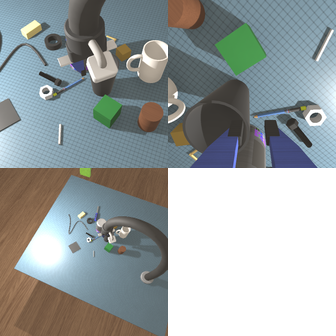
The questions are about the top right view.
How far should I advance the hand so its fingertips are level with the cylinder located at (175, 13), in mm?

68 millimeters

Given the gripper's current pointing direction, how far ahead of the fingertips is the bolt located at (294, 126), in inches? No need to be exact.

4 inches

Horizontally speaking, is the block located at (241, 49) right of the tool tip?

no

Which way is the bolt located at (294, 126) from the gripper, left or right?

right

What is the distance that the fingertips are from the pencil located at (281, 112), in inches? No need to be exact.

5 inches

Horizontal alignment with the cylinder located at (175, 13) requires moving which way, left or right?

left

